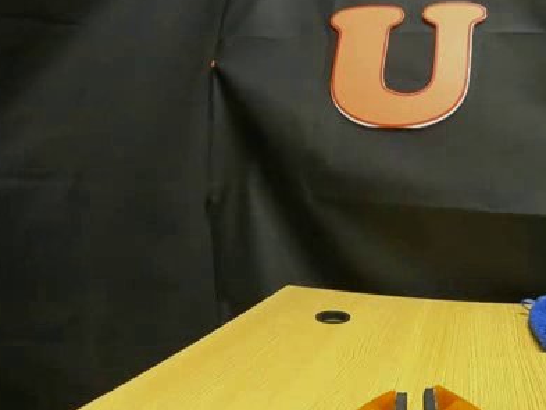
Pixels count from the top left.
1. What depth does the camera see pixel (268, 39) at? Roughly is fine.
Depth: 88 cm.
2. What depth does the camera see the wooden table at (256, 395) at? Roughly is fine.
Depth: 39 cm.
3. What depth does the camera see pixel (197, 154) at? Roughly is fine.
Depth: 89 cm.
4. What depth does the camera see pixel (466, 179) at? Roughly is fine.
Depth: 68 cm.
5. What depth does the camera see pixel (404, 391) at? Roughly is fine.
Depth: 39 cm.
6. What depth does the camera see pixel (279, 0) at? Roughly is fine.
Depth: 89 cm.
